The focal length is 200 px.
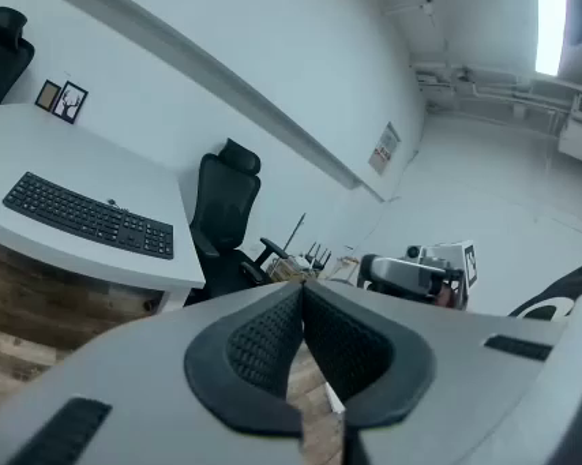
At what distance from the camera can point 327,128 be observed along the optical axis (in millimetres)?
1498

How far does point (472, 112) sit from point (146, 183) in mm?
3653

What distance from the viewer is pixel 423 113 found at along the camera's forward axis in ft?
7.416

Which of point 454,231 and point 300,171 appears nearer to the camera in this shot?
point 300,171

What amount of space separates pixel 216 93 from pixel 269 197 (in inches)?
35.68

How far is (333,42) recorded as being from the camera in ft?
3.612

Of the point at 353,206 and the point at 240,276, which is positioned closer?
the point at 240,276

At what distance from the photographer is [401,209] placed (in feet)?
8.274

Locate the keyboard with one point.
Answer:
[89, 213]

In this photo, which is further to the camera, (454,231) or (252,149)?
(454,231)

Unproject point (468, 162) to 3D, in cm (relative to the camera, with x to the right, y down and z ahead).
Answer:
(229.1, -79.4, 200.7)

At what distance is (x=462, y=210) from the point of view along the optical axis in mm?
2002

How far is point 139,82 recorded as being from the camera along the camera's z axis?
0.812 metres

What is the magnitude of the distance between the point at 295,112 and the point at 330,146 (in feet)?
1.560

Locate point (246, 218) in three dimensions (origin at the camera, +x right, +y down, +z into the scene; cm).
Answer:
(-32.6, -9.4, 147.6)

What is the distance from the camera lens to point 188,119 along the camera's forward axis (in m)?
1.075

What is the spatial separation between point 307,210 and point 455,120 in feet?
8.513

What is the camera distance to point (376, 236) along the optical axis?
266.3 cm
